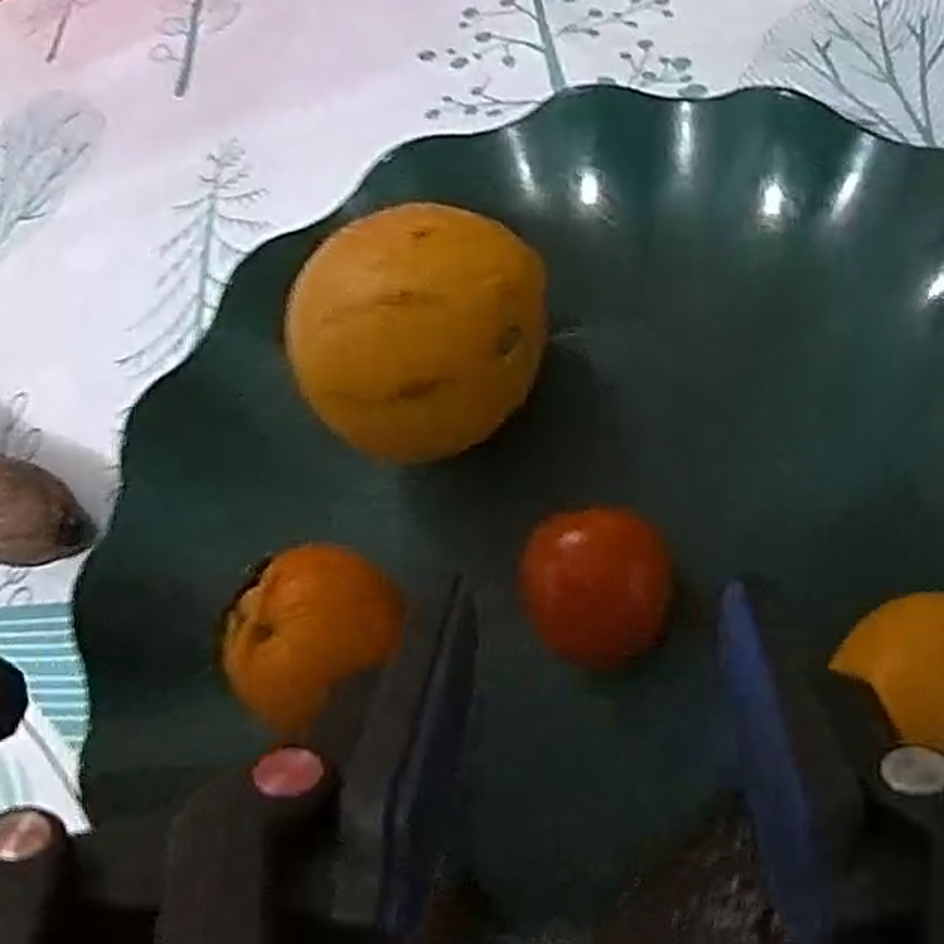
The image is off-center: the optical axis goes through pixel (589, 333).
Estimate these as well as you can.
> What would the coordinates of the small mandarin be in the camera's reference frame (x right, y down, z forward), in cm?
(-5.2, 4.9, 15.5)
